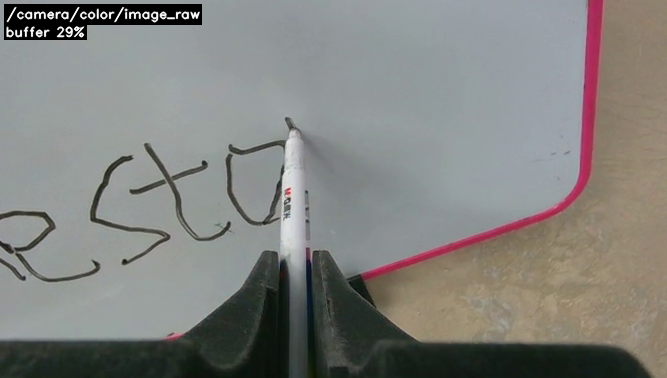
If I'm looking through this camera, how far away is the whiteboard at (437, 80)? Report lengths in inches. The depth is 6.8 inches.
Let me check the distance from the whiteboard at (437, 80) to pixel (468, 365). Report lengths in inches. ~6.0 inches
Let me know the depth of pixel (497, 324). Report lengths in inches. Maybe 10.6 inches.
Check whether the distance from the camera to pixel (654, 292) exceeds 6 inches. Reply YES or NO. YES
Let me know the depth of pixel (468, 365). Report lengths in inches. Pixel (468, 365) sits about 1.3 inches away.
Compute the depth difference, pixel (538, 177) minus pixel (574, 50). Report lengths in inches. Around 1.4 inches, I think.
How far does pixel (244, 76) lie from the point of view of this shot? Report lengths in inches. Looks like 6.4 inches.
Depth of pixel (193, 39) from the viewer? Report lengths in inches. Depth: 6.0 inches.
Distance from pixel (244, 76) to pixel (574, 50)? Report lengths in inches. Approximately 4.7 inches.
